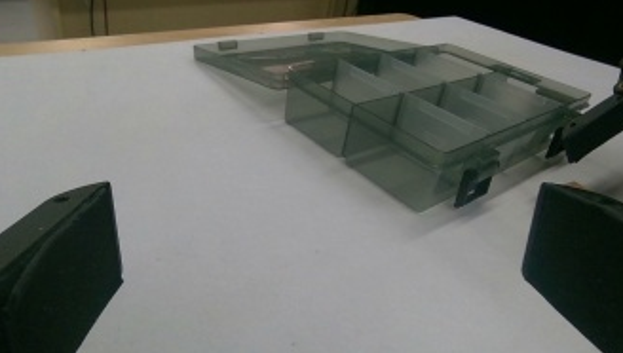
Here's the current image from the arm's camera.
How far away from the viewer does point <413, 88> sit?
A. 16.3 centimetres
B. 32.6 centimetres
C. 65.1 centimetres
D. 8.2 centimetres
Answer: B. 32.6 centimetres
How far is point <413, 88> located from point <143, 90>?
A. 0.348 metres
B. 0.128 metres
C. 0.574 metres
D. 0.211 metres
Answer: D. 0.211 metres
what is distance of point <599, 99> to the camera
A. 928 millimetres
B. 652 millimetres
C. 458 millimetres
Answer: C. 458 millimetres
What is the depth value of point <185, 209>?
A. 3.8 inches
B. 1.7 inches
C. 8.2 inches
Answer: C. 8.2 inches
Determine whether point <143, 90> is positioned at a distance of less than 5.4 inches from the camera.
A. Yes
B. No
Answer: B. No
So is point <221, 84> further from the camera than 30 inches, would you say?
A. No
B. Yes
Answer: A. No
